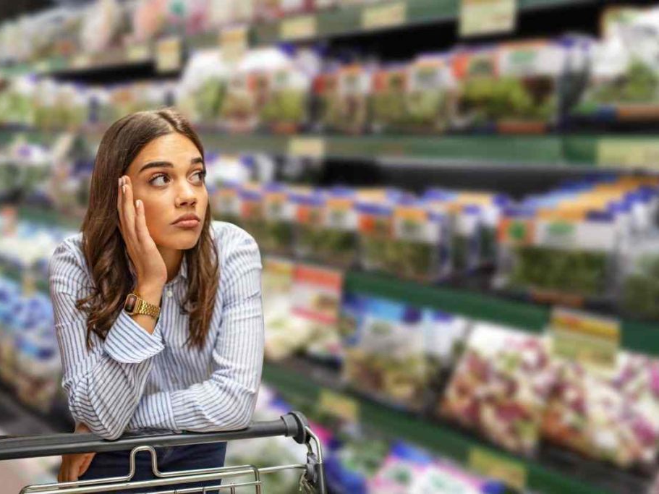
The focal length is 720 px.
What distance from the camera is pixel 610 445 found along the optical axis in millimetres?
1527

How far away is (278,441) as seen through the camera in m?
2.00

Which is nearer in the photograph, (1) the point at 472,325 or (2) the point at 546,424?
(2) the point at 546,424

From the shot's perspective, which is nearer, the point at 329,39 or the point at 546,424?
the point at 546,424

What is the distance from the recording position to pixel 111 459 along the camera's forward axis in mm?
524

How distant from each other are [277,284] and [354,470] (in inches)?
22.9

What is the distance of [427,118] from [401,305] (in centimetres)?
53

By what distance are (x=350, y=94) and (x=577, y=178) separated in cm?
69

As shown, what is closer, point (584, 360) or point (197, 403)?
point (197, 403)

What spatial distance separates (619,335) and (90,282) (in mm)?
1143

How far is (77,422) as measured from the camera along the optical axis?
1.72 ft

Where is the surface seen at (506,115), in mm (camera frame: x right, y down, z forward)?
(385, -287, 1581)

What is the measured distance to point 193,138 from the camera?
0.47 meters

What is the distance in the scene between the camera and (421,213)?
1.76 meters

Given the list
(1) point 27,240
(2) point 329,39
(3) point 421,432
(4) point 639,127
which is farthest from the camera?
(1) point 27,240

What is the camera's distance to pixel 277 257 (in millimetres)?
2135

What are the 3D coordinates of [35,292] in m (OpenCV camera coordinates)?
(-1.19, 0.18, 2.90)

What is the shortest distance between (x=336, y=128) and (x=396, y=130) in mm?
237

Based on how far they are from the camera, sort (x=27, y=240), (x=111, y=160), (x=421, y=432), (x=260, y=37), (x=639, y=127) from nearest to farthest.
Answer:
(x=111, y=160)
(x=639, y=127)
(x=421, y=432)
(x=260, y=37)
(x=27, y=240)

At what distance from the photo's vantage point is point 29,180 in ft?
10.6

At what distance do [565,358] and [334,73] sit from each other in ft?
3.35

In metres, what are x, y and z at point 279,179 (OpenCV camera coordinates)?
(-0.18, -0.24, 2.56)

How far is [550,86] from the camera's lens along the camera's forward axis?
1.52m
